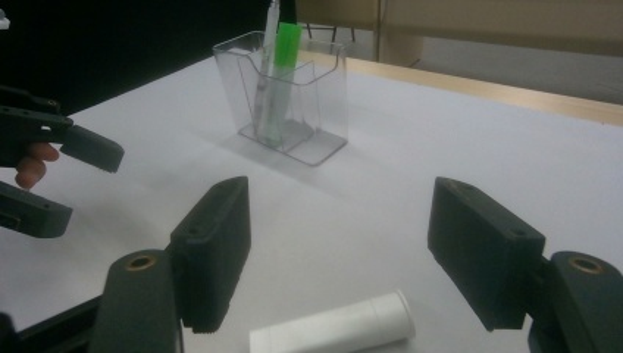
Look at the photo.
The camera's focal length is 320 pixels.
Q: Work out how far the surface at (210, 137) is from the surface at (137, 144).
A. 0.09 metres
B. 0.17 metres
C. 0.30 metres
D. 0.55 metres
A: A
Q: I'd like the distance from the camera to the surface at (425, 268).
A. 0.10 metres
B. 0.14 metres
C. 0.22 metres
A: C
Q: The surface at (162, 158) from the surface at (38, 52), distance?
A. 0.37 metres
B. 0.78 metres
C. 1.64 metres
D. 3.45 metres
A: B
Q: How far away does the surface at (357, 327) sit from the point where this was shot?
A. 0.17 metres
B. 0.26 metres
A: A
